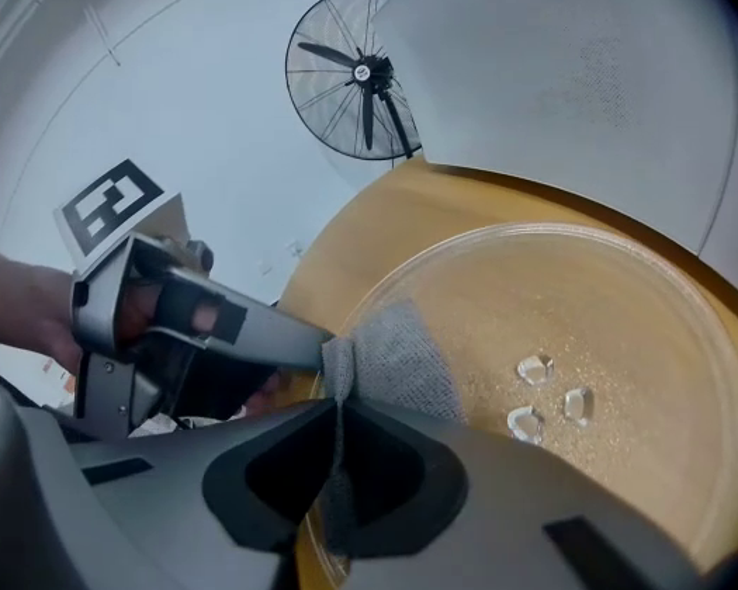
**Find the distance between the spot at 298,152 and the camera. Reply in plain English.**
It's about 100.3 cm away.

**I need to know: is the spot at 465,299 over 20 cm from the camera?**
No

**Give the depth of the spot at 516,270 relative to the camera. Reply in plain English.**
Close to 13.8 cm.

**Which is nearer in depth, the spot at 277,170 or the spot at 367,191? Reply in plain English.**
The spot at 367,191, I think.

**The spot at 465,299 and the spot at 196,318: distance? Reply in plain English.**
Looks like 16.0 cm.

